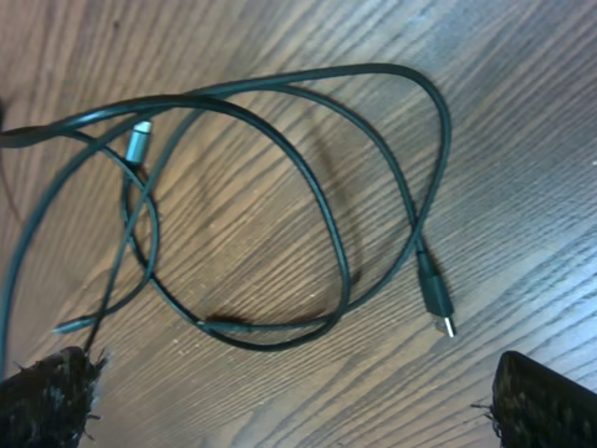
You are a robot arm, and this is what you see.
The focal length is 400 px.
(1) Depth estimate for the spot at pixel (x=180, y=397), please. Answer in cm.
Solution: It's roughly 33.7 cm from the lens.
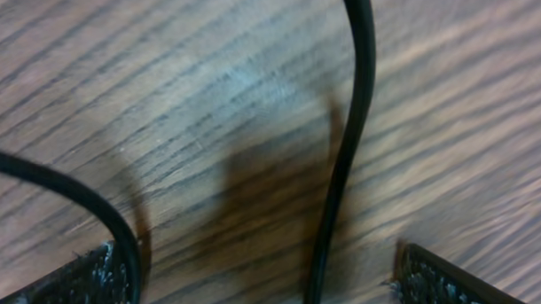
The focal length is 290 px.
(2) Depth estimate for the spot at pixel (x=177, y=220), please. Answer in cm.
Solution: It's roughly 9.9 cm from the lens.
